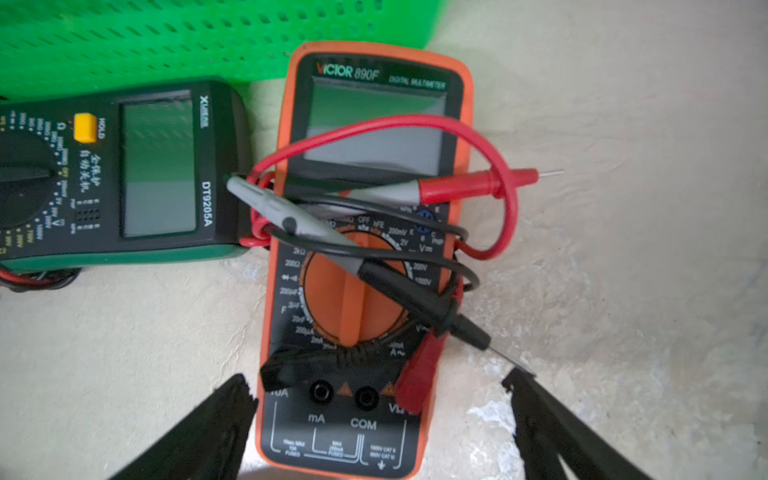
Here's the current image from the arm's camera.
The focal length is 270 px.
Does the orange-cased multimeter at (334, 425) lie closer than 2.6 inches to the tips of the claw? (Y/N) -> Y
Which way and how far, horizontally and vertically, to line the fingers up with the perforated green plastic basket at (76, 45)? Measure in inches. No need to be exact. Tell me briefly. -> 5 inches left and 4 inches up, then it's aligned.
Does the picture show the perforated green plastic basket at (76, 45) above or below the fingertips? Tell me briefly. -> The perforated green plastic basket at (76, 45) appears above the fingertips in the picture.
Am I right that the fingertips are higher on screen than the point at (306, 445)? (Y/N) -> Y.
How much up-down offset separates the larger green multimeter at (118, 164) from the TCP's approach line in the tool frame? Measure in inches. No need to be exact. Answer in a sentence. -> Moving 2 inches up aligns it.
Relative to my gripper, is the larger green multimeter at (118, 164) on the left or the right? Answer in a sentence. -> That's left.
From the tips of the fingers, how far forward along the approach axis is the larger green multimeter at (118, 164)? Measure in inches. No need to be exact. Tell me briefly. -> Still 3 inches.
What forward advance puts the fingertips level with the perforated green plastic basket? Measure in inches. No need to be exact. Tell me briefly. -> 3 inches along the approach axis.
